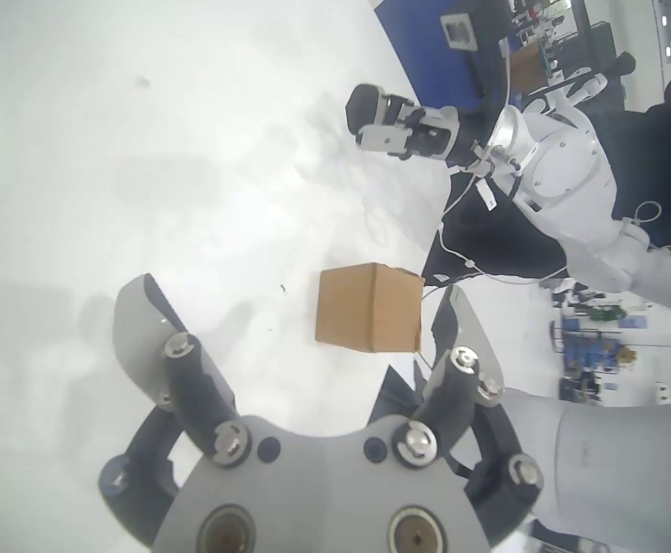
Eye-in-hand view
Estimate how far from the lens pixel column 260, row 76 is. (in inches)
10.4 in
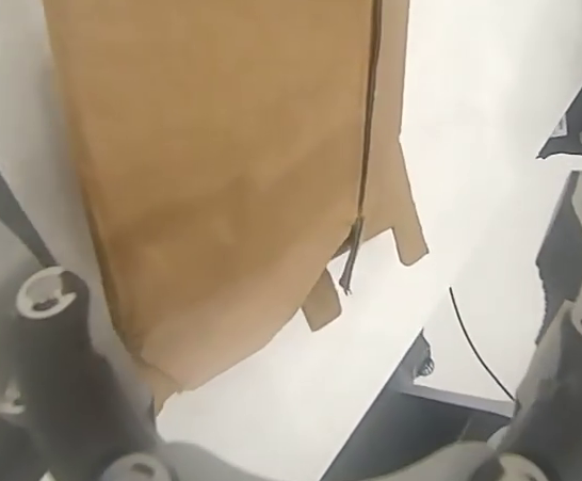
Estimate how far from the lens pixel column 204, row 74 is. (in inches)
4.2 in
